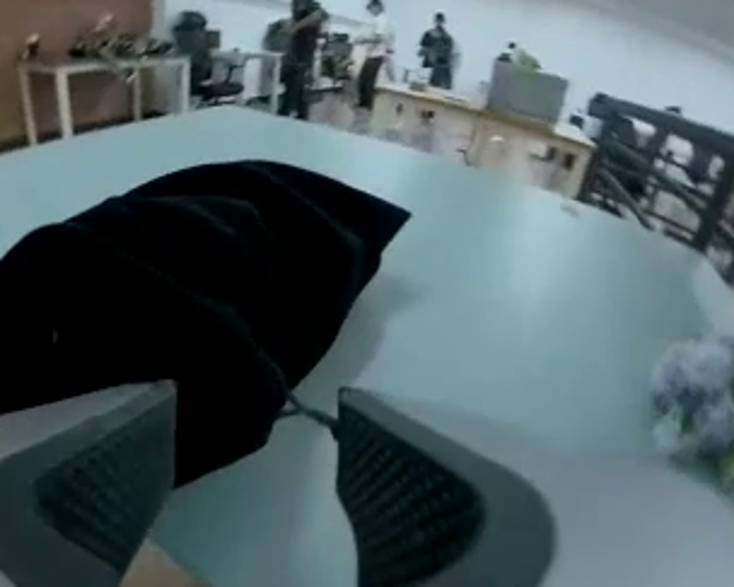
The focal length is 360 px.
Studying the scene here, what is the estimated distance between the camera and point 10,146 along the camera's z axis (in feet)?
5.778

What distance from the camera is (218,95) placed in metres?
2.933

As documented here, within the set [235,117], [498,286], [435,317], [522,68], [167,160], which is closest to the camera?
[435,317]

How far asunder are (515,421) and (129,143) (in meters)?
0.659

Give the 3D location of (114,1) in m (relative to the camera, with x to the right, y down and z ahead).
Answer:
(-1.996, -2.435, 1.916)

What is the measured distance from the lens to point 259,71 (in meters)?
4.059

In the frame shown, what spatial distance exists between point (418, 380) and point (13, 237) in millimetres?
398

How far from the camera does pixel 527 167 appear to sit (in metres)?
4.446

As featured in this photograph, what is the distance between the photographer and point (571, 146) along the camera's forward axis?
176.3cm

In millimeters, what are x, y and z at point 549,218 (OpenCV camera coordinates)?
(316, -116, 623)

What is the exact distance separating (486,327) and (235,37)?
183.17 inches

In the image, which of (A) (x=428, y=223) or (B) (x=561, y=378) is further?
(A) (x=428, y=223)

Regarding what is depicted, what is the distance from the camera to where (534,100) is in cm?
181.2

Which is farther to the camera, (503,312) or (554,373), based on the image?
(503,312)

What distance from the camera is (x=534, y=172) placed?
4309 mm

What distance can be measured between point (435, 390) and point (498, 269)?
216 mm

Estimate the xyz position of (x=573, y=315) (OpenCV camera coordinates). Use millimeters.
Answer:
(222, 29, 398)

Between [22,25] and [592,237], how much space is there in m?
3.376

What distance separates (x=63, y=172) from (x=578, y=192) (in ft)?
7.342

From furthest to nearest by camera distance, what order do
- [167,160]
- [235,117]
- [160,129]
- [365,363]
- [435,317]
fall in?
[235,117], [160,129], [167,160], [435,317], [365,363]

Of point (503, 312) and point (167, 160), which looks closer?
point (503, 312)

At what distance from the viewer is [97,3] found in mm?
1799

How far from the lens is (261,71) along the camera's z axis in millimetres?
4094
